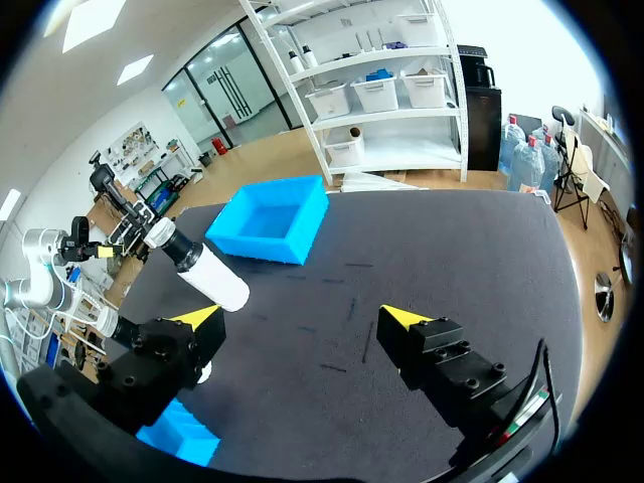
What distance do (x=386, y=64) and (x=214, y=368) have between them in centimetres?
185.4

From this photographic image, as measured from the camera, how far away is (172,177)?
382.7cm

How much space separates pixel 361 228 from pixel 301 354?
233 mm

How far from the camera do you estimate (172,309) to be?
0.423m

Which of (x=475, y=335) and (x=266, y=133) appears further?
(x=266, y=133)

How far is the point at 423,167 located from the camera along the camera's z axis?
132.4 centimetres

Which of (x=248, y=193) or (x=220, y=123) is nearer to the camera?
(x=248, y=193)

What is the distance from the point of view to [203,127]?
13.003 ft

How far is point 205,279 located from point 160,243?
8.8 cm

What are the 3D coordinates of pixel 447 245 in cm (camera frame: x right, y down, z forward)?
(21.4, 1.5, 28.3)

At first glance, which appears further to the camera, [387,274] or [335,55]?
[335,55]

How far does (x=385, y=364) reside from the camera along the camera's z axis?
21.3 cm

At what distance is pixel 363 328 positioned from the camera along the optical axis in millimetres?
257

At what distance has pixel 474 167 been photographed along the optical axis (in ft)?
3.875

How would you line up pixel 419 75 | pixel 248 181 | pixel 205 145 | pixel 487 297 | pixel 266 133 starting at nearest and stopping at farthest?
pixel 487 297, pixel 419 75, pixel 248 181, pixel 266 133, pixel 205 145

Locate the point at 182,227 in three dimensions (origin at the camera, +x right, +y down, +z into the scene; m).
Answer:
(-0.481, -0.028, 0.700)

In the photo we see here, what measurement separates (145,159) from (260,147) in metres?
2.643

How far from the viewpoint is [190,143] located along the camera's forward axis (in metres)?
4.244

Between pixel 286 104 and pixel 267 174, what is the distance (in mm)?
1561

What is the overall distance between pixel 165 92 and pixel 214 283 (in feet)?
18.315

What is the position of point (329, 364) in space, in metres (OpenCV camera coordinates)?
(0.025, 0.168, 0.239)

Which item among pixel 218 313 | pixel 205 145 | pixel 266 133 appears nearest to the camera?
pixel 218 313

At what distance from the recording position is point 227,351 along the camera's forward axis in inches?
11.81
